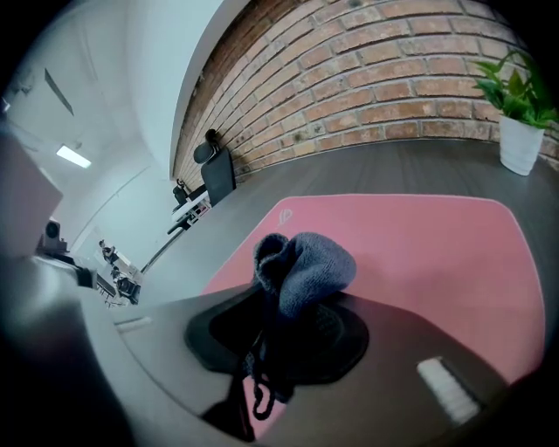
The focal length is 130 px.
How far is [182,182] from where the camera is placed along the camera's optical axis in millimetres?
2592

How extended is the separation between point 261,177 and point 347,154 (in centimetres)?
36.3

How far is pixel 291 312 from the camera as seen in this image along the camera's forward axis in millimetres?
72

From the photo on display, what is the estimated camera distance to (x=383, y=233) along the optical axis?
0.127m

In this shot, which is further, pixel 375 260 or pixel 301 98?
pixel 301 98

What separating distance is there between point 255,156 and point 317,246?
77.0 centimetres

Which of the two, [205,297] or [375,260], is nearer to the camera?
[205,297]

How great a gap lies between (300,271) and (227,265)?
0.168 m

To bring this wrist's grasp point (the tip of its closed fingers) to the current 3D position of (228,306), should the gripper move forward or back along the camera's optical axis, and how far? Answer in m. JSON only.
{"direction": "back", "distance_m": 0.045}

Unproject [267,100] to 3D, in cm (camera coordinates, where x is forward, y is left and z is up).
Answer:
(44.8, 5.4, 49.4)

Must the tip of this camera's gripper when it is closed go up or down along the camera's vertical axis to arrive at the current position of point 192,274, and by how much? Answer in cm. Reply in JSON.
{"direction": "down", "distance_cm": 6.6}

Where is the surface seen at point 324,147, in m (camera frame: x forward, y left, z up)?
(0.467, -0.172, 0.273)

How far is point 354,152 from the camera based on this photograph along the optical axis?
0.348m

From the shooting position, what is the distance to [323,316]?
0.063m

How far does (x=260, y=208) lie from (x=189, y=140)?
4.498ft

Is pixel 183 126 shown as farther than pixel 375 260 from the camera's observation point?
Yes

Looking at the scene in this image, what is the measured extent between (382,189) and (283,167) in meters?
0.439

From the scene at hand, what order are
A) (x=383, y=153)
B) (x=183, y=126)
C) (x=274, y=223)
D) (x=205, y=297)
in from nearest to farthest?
(x=205, y=297) → (x=274, y=223) → (x=383, y=153) → (x=183, y=126)

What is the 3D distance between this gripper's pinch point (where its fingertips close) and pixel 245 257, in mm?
109

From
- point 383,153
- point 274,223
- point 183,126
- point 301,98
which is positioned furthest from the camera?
point 183,126

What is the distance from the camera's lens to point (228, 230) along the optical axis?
0.315 meters

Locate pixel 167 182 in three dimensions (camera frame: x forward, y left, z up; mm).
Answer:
(2899, 3099, 978)

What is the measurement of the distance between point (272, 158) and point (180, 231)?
13.154 ft

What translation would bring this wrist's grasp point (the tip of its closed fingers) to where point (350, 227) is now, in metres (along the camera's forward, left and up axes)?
(0.050, -0.097, 0.041)

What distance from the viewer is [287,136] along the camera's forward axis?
0.525 m

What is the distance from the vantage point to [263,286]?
0.087 metres

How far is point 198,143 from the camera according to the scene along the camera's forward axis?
3.319 ft
